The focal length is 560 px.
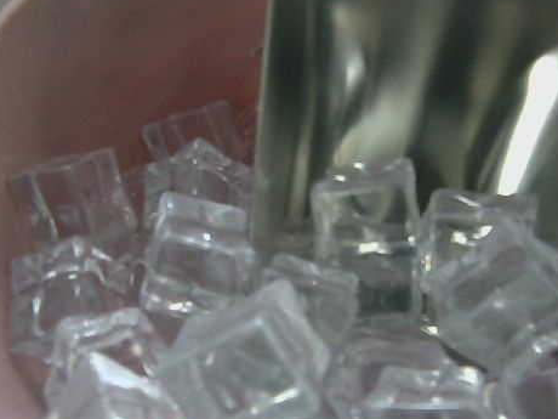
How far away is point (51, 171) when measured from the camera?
158 mm

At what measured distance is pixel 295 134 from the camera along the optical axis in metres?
0.12

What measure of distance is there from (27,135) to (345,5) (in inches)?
3.55

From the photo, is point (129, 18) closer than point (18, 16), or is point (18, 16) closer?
point (18, 16)

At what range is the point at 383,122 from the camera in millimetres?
120

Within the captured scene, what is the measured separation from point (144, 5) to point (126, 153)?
0.05 meters

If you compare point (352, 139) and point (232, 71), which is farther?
point (232, 71)

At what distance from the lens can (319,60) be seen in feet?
0.43

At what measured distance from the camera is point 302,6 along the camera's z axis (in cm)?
13.0

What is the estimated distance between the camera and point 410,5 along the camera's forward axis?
12.3cm

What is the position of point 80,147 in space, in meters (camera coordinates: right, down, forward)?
(-0.060, -0.019, 0.173)

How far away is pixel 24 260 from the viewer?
14.3cm

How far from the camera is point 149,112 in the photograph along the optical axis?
0.639ft

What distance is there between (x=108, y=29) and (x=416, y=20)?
3.63 inches

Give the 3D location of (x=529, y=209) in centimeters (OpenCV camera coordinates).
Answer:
(5.4, 0.0, 12.1)

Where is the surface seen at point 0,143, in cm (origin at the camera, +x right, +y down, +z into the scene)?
(-7.1, -1.7, 14.6)

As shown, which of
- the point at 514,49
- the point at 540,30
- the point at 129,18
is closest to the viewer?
the point at 514,49

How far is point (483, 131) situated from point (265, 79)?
1.86 inches

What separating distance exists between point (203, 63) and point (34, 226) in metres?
0.08

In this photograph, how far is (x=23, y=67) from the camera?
15.2cm

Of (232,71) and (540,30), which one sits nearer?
(540,30)

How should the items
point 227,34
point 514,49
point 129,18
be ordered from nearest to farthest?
1. point 514,49
2. point 129,18
3. point 227,34

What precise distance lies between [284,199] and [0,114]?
0.08 m
